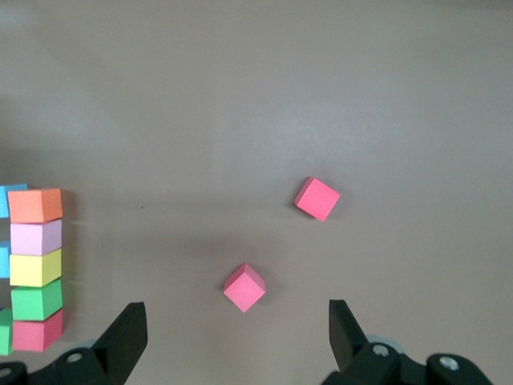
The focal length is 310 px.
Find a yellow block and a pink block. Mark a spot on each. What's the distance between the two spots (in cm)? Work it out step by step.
Yellow block: at (30, 270), depth ~ 59.4 cm
Pink block: at (244, 288), depth ~ 59.9 cm
Difference across the image ~ 41.5 cm
Depth difference = 59.9 - 59.4 = 0.5 cm
Total distance = sqrt(difference across the image**2 + depth difference**2) = sqrt(41.5**2 + 0.5**2) = 41.5 cm
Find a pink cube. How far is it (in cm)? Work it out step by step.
Location: (33, 336)
Edge pixels: (35, 321), (42, 350)
Size in the image = sqrt((42 - 35)**2 + (350 - 321)**2) = 30 px
Real size ~ 6.0 cm
Depth = focal length * real size / size in the image = 310 * 6.0 / 30 = 62.0 cm
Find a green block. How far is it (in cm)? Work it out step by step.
Location: (34, 304)
Edge pixels: (34, 287), (41, 320)
Size in the image = sqrt((41 - 34)**2 + (320 - 287)**2) = 34 px
Real size ~ 6.7 cm
Depth = focal length * real size / size in the image = 310 * 6.7 / 34 = 61.1 cm
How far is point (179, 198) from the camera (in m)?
0.643
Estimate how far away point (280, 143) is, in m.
0.632
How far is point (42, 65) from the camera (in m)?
0.617
